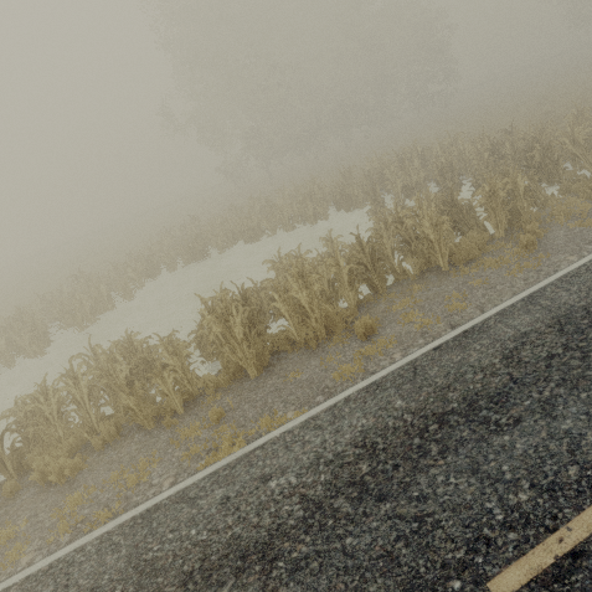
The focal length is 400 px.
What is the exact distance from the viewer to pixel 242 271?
62.7 feet

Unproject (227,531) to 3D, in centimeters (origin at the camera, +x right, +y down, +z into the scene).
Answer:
(-90, 310, 543)

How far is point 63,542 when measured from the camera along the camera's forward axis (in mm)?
6570

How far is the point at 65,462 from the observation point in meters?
8.09

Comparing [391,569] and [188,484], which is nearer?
[391,569]

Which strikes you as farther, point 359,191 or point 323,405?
point 359,191

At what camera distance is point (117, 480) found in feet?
24.6

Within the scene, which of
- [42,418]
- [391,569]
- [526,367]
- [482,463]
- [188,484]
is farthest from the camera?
[42,418]

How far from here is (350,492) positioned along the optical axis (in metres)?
5.28

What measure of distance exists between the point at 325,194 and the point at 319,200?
66.3 inches

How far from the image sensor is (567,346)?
616 cm

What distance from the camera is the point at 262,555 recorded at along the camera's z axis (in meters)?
4.94

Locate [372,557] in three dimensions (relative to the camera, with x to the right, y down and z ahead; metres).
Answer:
(0.83, 2.82, 4.45)

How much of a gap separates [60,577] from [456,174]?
17.1 meters

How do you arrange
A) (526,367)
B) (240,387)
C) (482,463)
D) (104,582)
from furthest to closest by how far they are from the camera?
(240,387)
(526,367)
(104,582)
(482,463)

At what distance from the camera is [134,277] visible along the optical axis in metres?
20.2

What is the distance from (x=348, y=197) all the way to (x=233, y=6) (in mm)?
21520

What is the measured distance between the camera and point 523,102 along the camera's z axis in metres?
29.2

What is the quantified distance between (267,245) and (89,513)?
1573 centimetres

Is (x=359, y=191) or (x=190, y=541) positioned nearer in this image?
(x=190, y=541)

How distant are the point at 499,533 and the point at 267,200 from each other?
21.7 metres
